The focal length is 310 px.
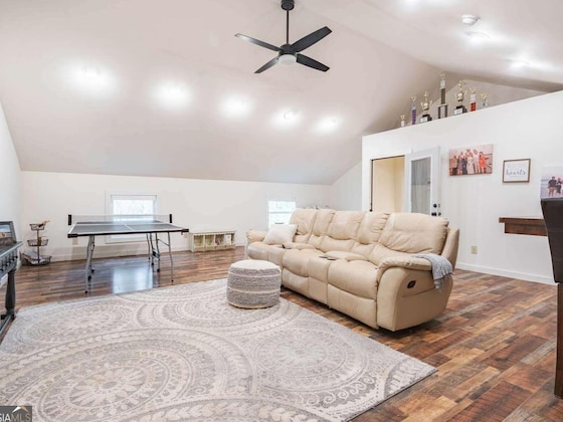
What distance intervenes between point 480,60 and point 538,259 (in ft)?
8.90

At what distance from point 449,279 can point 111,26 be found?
4.60m

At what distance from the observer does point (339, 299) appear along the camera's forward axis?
3.00 meters

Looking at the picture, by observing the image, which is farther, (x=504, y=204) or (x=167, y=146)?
(x=167, y=146)

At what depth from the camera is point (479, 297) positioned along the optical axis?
3.53m

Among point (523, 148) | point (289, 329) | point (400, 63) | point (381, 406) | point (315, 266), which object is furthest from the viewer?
point (400, 63)

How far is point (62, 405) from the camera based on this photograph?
66.8 inches

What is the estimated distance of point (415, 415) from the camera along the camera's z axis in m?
1.59

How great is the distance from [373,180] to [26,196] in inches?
251

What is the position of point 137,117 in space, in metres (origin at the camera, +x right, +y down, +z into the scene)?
(-2.29, -1.49, 5.06)

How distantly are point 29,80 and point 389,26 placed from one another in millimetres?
4474

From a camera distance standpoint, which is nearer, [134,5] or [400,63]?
[134,5]

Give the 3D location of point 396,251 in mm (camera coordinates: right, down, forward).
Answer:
(1195, 423, 3211)

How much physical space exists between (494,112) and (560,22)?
2844mm

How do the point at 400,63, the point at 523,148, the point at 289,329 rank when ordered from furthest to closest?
the point at 400,63
the point at 523,148
the point at 289,329

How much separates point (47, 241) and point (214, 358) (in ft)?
15.7

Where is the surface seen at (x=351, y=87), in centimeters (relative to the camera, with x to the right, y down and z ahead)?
(126, -222, 562)

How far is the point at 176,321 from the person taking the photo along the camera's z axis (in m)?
2.86

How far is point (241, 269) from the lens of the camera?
3.20 meters

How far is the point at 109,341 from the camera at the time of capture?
246cm

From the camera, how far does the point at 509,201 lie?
4369 mm

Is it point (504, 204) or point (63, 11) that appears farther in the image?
point (504, 204)

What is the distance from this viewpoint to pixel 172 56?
4.29 meters
